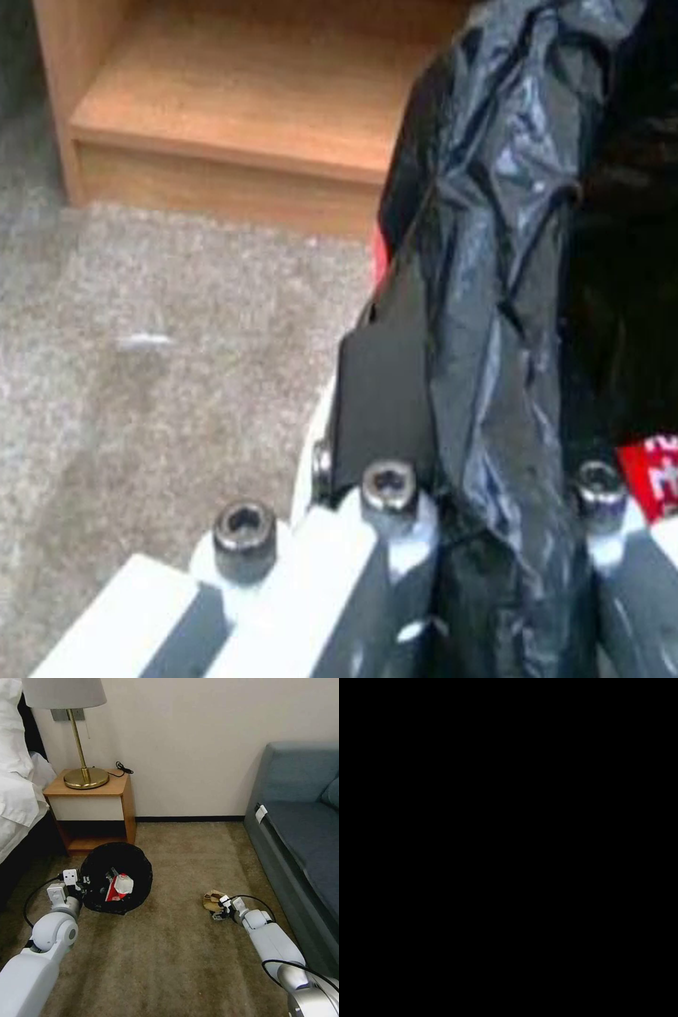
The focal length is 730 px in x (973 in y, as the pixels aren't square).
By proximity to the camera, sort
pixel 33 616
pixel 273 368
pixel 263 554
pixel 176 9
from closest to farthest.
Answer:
pixel 263 554 < pixel 33 616 < pixel 273 368 < pixel 176 9

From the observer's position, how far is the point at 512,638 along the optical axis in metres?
0.09

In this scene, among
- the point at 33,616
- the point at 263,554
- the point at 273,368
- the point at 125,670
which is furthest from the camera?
the point at 273,368

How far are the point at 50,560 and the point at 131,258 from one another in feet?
0.77

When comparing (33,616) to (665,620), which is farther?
(33,616)

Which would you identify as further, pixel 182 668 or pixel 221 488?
pixel 221 488

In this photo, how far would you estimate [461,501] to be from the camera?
0.305 feet

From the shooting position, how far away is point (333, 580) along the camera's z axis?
0.08m

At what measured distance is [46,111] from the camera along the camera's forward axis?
779 millimetres

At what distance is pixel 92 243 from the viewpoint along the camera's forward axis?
0.67 m

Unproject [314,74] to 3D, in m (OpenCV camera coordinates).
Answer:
(-0.024, -0.199, 0.720)

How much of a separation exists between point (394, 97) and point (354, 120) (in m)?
0.05

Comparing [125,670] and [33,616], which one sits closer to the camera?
[125,670]

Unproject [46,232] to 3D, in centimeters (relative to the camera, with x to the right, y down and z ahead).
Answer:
(-26.6, -7.4, 67.2)

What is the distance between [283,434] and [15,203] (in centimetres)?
33.0

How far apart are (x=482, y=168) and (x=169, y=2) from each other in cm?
75.8

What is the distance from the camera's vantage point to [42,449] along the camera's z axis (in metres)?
0.54

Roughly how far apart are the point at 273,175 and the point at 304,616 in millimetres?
604

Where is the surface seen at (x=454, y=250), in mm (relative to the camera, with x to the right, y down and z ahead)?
(17, -10, 105)

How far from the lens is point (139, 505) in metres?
0.52

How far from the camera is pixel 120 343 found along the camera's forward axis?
1.965 ft

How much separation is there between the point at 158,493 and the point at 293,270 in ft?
0.68

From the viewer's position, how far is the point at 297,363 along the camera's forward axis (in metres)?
0.60
